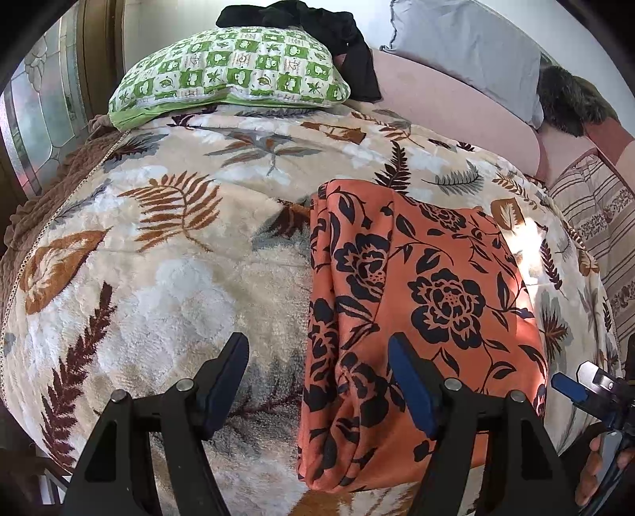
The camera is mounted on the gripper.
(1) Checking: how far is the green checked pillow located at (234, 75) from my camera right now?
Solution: ~0.318m
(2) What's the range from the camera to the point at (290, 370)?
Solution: ~0.164m
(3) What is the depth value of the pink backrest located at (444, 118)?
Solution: ~0.488m
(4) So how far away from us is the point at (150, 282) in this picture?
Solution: ~0.174m
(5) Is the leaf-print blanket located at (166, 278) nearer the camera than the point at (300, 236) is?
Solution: Yes
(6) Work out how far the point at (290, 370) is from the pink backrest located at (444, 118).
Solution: ~0.683m
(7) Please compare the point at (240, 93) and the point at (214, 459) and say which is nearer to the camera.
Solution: The point at (214, 459)
